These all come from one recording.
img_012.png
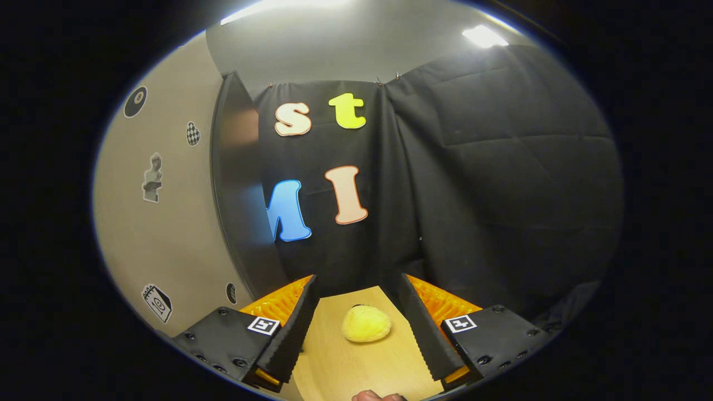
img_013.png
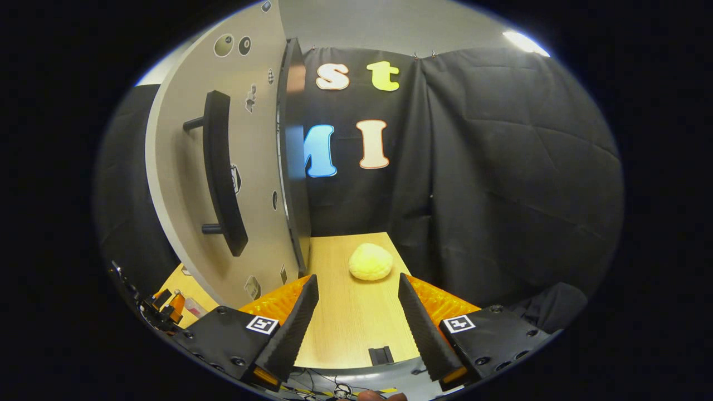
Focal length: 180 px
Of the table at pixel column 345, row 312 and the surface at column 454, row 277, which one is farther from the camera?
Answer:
surface at column 454, row 277
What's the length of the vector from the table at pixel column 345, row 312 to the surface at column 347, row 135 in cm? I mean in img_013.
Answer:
88.4
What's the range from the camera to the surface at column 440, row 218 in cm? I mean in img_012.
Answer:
71.4
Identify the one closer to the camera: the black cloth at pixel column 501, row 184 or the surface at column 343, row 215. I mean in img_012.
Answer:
black cloth at pixel column 501, row 184
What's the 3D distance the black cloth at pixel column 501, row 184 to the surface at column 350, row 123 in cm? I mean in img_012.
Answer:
78.9
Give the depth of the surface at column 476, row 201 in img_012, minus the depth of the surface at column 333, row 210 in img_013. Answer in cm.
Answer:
-37.0
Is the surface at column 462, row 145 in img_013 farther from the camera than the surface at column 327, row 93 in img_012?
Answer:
no
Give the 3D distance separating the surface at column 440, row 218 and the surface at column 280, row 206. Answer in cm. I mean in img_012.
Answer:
69.8
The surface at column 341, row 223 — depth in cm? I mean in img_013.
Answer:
98.8
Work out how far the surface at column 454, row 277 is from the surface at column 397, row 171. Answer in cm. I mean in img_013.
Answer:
73.1
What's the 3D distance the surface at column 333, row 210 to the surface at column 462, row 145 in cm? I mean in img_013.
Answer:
76.0
